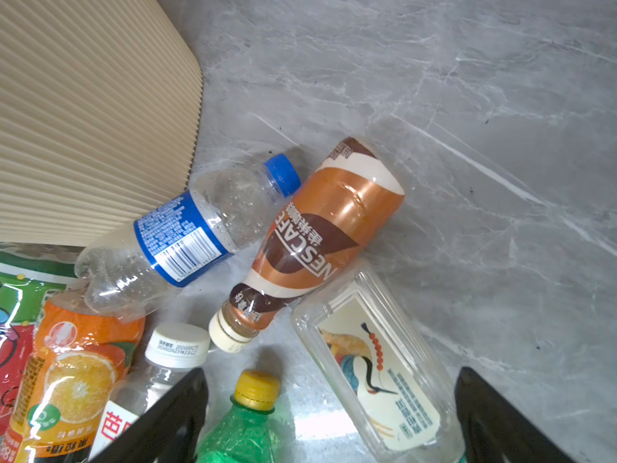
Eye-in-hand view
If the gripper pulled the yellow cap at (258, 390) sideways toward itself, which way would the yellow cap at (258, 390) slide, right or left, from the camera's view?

Right

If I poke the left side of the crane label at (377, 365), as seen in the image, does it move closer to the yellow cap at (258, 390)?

No

